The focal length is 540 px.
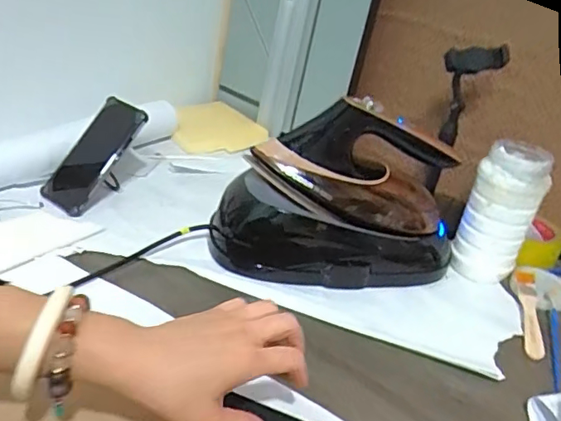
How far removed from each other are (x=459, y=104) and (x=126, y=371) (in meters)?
0.579

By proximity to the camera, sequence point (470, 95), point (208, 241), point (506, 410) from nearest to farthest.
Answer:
point (506, 410) → point (208, 241) → point (470, 95)

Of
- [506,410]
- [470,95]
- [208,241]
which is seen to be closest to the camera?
[506,410]

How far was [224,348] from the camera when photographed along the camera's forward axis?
38.2cm

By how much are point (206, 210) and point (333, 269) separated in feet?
0.691

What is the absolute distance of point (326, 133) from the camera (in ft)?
2.010

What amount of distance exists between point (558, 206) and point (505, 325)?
0.836 ft

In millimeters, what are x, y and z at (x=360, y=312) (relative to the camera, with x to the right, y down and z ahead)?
(88, 114, 601)

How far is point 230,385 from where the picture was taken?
382mm

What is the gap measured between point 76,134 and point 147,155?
161mm

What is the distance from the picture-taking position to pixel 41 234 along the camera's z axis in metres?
0.631

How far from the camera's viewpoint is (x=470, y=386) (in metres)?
0.530

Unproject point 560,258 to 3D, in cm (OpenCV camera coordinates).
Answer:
(38.2, 6.5, 75.5)

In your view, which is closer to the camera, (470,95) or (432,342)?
(432,342)

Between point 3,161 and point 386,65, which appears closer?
point 3,161

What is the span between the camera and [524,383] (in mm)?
550

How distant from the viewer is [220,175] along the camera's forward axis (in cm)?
81.3

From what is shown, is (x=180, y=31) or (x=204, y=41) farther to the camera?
(x=204, y=41)

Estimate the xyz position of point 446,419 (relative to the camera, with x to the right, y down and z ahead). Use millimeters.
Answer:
(152, 192, 502)

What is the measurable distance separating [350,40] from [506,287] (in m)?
0.478

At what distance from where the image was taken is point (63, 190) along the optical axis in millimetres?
842

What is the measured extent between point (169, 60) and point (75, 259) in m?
0.355

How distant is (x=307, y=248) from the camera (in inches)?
26.93
